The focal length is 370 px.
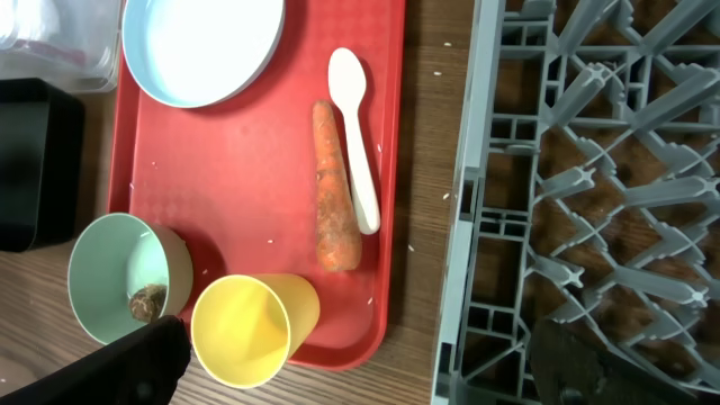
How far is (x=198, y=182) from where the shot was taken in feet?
1.182

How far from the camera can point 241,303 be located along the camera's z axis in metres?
0.286

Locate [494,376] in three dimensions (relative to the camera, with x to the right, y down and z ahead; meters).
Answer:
(0.102, 0.130, 0.269)

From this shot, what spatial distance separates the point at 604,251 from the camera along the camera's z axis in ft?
0.812

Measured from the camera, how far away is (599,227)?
0.237 meters

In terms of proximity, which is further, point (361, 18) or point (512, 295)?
point (361, 18)

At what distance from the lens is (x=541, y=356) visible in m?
0.089

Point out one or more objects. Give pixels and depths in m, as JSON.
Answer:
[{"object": "tabletop", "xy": [433, 113], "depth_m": 0.299}]

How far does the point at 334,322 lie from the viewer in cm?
31.2

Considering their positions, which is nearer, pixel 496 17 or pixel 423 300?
pixel 496 17

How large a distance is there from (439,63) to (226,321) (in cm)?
26.5

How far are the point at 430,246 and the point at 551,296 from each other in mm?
95

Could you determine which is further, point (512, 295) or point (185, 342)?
point (512, 295)

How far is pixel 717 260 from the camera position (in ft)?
0.782

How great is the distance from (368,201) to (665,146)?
20.6 cm

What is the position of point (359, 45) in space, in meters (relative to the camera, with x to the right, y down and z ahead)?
(0.002, -0.137, 0.319)

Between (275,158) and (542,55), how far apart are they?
23.5 cm

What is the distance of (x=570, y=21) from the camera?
0.232 meters
